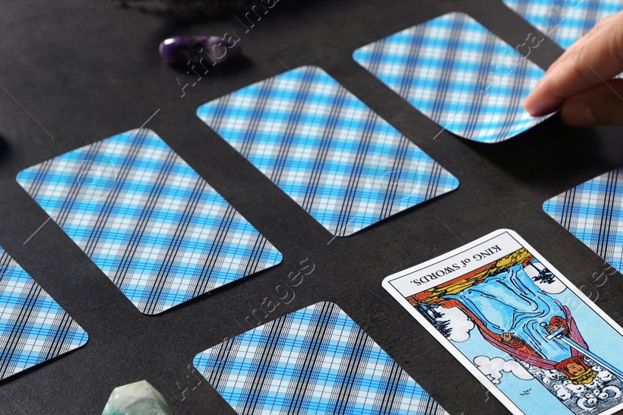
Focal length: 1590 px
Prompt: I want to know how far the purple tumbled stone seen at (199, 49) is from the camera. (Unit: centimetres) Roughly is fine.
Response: 68 centimetres

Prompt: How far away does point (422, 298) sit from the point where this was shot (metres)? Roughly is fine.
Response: 0.59 metres

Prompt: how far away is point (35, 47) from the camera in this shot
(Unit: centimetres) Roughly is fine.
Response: 69 centimetres

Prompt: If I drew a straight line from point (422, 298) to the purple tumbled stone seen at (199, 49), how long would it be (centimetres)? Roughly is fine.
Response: 17 centimetres

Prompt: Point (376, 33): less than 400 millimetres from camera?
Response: nope

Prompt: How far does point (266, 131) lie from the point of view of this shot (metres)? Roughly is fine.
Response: 0.65 metres

